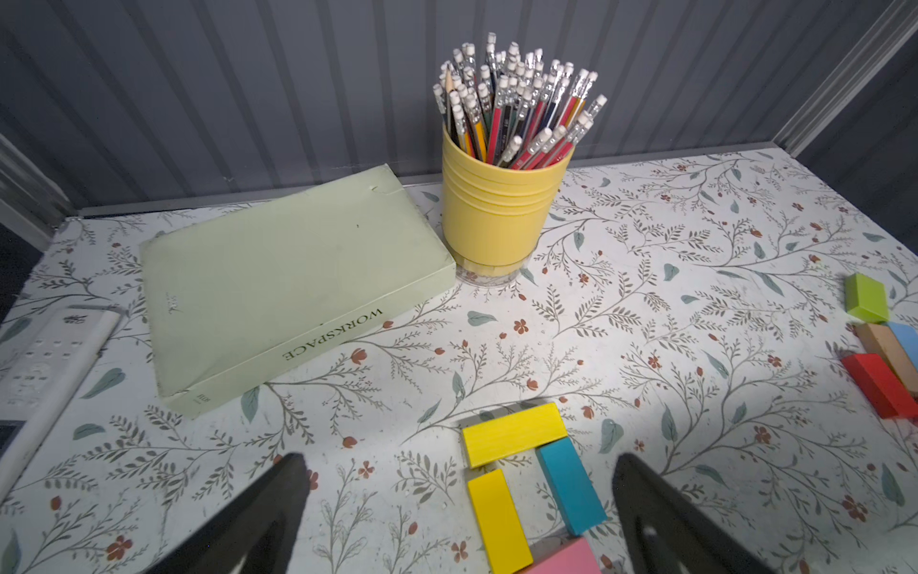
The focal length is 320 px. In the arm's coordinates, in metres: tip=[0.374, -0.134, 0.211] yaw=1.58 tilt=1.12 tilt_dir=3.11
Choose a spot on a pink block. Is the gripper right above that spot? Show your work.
Pink block: pixel (575, 551)
Where the gripper would land: (436, 518)
Offset right in the picture ≈ 0.101 m
Offset up in the picture ≈ -0.020 m
Picture right, in the arm's axes = (cos(yaw), sin(yaw)) = (cos(1.58), sin(1.58)) = (-0.009, 1.000)
Picture up, in the arm's axes = (-sin(yaw), cos(yaw)) = (-1.000, -0.009)
Move = offset right * picture right + offset up * picture up = 0.101 * (-0.009, 1.000) + (-0.020) * (-1.000, -0.009) = (0.019, 0.101) m
Goal = tip + move = (0.374, -0.134) + (0.019, 0.101) = (0.393, -0.033) m
Distance to move = sqrt(0.019^2 + 0.101^2) = 0.103 m
Lined up (within 0.02 m)? 0.103 >= 0.02, so no
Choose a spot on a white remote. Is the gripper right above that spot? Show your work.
White remote: pixel (84, 333)
Where the gripper would land: (436, 518)
Offset right in the picture ≈ -0.331 m
Offset up in the picture ≈ 0.131 m
Picture right, in the arm's axes = (cos(yaw), sin(yaw)) = (cos(1.58), sin(1.58)) = (-0.009, 1.000)
Picture up, in the arm's axes = (-sin(yaw), cos(yaw)) = (-1.000, -0.009)
Move = offset right * picture right + offset up * picture up = -0.331 * (-0.009, 1.000) + 0.131 * (-1.000, -0.009) = (-0.128, -0.332) m
Goal = tip + move = (0.374, -0.134) + (-0.128, -0.332) = (0.246, -0.466) m
Distance to move = sqrt((-0.128)^2 + (-0.332)^2) = 0.356 m
Lined up (within 0.02 m)? 0.356 >= 0.02, so no
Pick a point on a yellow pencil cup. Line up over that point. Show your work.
Yellow pencil cup: pixel (495, 200)
Where the gripper would land: (436, 518)
Offset right in the picture ≈ 0.037 m
Offset up in the picture ≈ 0.200 m
Picture right, in the arm's axes = (cos(yaw), sin(yaw)) = (cos(1.58), sin(1.58)) = (-0.009, 1.000)
Picture up, in the arm's axes = (-sin(yaw), cos(yaw)) = (-1.000, -0.009)
Move = offset right * picture right + offset up * picture up = 0.037 * (-0.009, 1.000) + 0.200 * (-1.000, -0.009) = (-0.200, 0.035) m
Goal = tip + move = (0.374, -0.134) + (-0.200, 0.035) = (0.174, -0.099) m
Distance to move = sqrt((-0.200)^2 + 0.035^2) = 0.203 m
Lined up before the move (within 0.02 m)? 0.203 >= 0.02, so no
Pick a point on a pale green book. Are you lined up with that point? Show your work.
Pale green book: pixel (266, 283)
Where the gripper would land: (436, 518)
Offset right in the picture ≈ -0.173 m
Offset up in the picture ≈ 0.174 m
Picture right, in the arm's axes = (cos(yaw), sin(yaw)) = (cos(1.58), sin(1.58)) = (-0.009, 1.000)
Picture up, in the arm's axes = (-sin(yaw), cos(yaw)) = (-1.000, -0.009)
Move = offset right * picture right + offset up * picture up = -0.173 * (-0.009, 1.000) + 0.174 * (-1.000, -0.009) = (-0.172, -0.175) m
Goal = tip + move = (0.374, -0.134) + (-0.172, -0.175) = (0.202, -0.309) m
Distance to move = sqrt((-0.172)^2 + (-0.175)^2) = 0.245 m
Lined up (within 0.02 m)? 0.245 >= 0.02, so no
